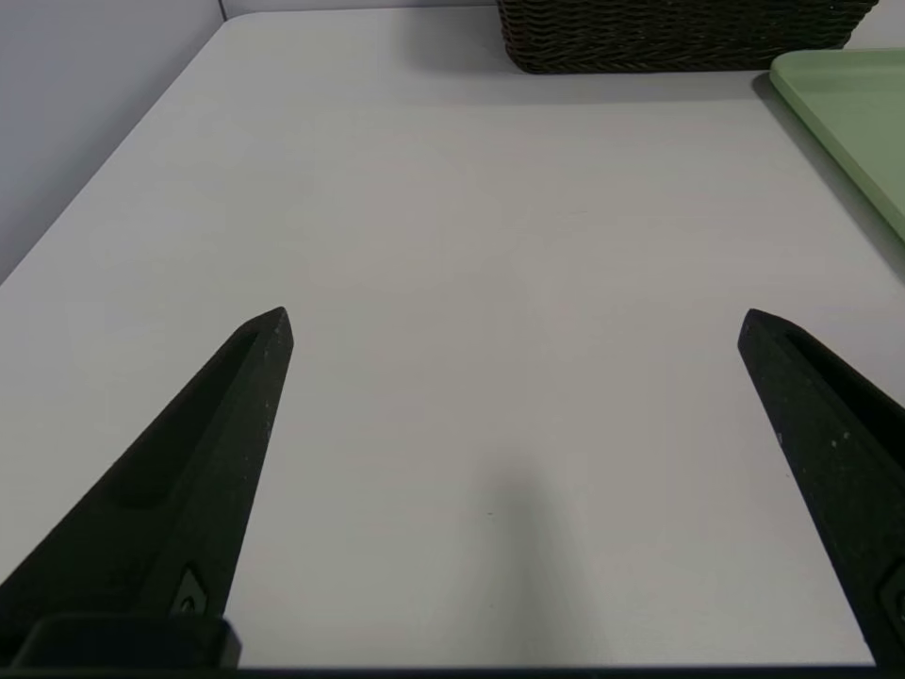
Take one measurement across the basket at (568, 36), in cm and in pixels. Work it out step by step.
True span ≈ 23.9 cm
Edges: (503, 36), (848, 36)
Span in the image = 848 - 503 = 345 px
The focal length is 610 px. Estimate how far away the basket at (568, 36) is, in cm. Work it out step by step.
Distance = focal length × true span / span in the image = 610 × 23.9 / 345 = 42.3 cm
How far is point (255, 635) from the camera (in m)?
0.169
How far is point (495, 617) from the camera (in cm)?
17.0
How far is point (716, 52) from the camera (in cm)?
41.9
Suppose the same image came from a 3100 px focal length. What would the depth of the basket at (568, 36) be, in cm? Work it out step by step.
Distance = focal length × true span / span in the image = 3100 × 23.9 / 345 = 214.8 cm
